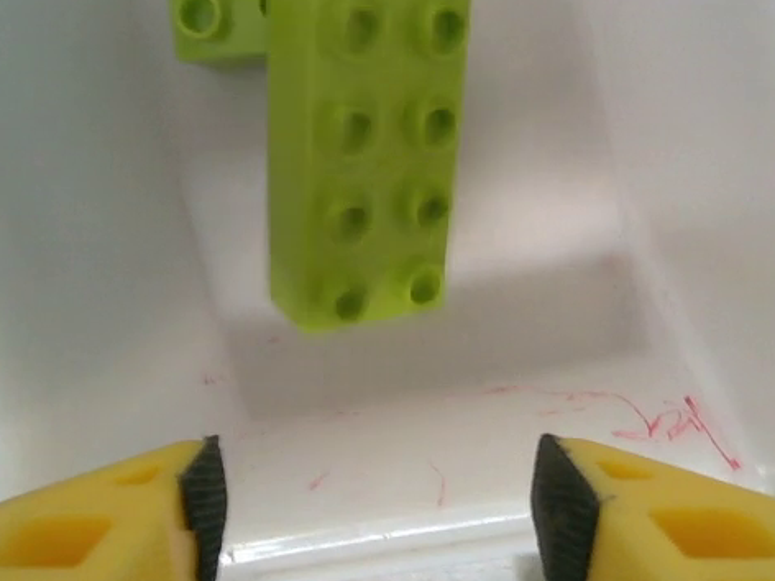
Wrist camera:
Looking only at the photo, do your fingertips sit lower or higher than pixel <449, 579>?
higher
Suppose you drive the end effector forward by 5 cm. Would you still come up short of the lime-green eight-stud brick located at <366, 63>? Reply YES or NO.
NO
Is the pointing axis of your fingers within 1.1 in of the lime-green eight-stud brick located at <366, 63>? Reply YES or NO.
NO
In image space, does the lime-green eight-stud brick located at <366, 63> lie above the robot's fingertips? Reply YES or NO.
YES
